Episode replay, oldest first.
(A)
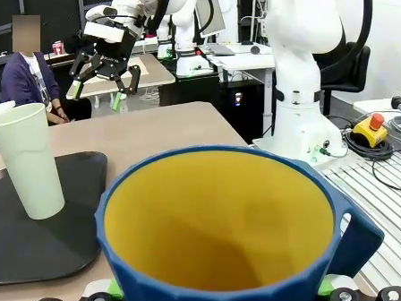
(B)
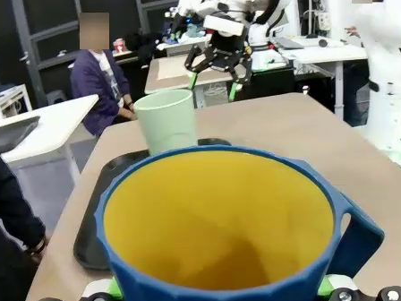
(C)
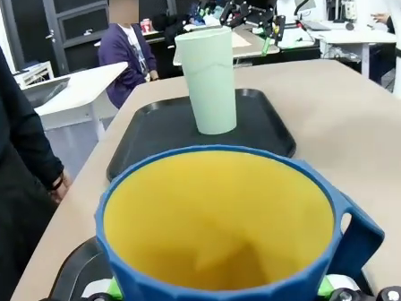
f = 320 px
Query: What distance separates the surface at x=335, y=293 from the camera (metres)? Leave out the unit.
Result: 0.09
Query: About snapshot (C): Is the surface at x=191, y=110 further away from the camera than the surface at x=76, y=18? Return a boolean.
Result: false
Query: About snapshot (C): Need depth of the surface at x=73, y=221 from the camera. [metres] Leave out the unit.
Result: 0.36
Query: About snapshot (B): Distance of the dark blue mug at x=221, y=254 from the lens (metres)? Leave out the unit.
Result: 0.14
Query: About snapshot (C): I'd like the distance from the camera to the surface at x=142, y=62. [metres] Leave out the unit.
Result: 2.27
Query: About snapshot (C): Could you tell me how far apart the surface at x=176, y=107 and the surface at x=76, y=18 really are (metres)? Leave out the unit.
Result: 4.36
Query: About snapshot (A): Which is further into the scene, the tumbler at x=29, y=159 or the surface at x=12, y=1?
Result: surface at x=12, y=1
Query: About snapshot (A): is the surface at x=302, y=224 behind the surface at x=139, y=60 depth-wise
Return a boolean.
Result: false
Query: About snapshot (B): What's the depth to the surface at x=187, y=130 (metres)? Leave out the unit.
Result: 0.46
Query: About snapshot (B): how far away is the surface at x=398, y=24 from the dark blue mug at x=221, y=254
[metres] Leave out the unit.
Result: 0.74
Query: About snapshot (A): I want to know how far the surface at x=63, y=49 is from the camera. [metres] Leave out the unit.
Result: 3.63
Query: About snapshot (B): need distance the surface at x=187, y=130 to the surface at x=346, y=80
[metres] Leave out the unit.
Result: 2.02
